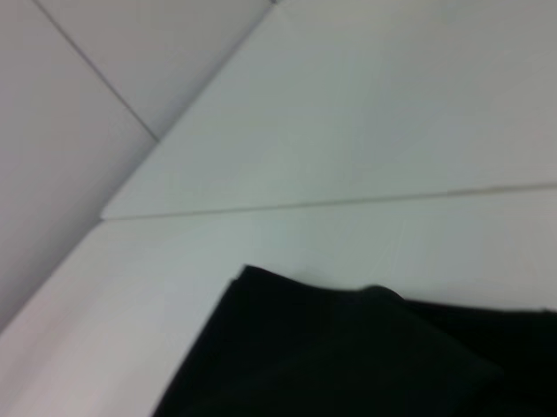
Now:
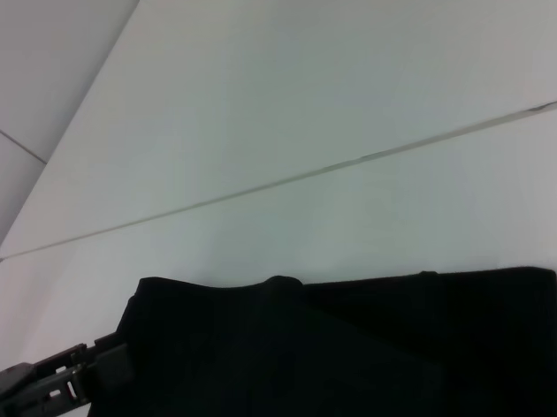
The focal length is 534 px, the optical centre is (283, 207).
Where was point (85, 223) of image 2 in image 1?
[189, 202]
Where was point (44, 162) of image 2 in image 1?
[157, 140]
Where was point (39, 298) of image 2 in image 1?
[135, 262]
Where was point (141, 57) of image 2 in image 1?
[265, 58]
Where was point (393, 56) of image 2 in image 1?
[538, 94]
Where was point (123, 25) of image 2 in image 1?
[251, 25]
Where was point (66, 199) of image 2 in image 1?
[174, 177]
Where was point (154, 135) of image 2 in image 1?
[268, 132]
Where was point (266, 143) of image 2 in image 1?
[384, 158]
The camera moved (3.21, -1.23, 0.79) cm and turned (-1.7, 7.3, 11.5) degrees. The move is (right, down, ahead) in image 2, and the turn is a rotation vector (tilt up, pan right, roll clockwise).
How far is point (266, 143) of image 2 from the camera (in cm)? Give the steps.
Match in image 1: (384, 158)
Lens distortion: small
Without the rotation = (384, 158) rotated by (1.7, -7.3, -11.5) degrees = (302, 131)
Disparity in x = 302 - 266 = 36 px
Pixels from centre = 302 - 283 = 19 px
Depth = (focal length * move right - pixels from centre * move ahead) / disparity = (534 * 3.21 - 19 * 0.79) / 36 = (1714.14 - 15.01) / 36 = 1699.13 / 36 = 47.2 cm
